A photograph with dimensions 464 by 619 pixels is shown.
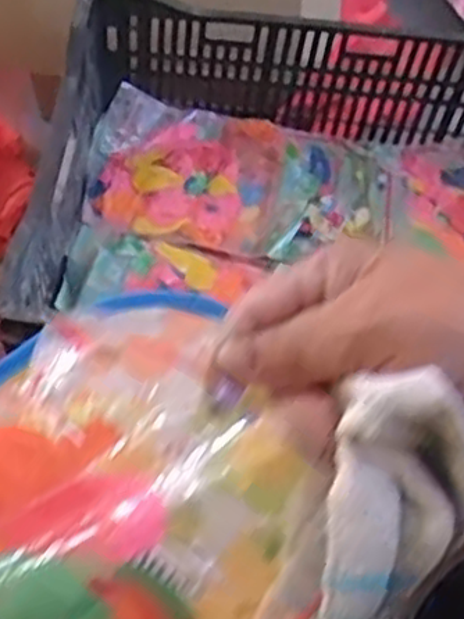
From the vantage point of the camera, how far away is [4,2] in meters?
0.988

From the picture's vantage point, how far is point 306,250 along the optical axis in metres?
0.921

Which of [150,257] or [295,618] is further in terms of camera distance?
[150,257]

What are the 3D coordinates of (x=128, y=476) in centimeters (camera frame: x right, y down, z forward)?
(-3.6, 5.7, 29.1)

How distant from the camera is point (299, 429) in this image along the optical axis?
1.013 feet

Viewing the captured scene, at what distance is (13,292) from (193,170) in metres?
0.324

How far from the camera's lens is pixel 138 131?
0.972 metres

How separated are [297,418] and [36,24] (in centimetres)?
82.6

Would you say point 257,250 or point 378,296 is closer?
point 378,296

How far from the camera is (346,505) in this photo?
0.282m

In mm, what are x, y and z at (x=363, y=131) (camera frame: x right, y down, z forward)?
(144, -200, 998)

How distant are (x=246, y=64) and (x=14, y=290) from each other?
0.406 m

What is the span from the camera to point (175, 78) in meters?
0.962

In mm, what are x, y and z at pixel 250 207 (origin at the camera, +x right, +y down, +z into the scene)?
(18, -107, 919)

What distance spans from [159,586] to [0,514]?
0.196ft

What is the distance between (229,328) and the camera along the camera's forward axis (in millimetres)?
318

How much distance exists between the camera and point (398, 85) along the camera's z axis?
953mm

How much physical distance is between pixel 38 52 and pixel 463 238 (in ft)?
1.776

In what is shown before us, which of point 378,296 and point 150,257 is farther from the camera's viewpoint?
point 150,257

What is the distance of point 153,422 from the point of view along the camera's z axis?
0.304 metres

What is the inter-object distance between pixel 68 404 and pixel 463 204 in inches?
29.10
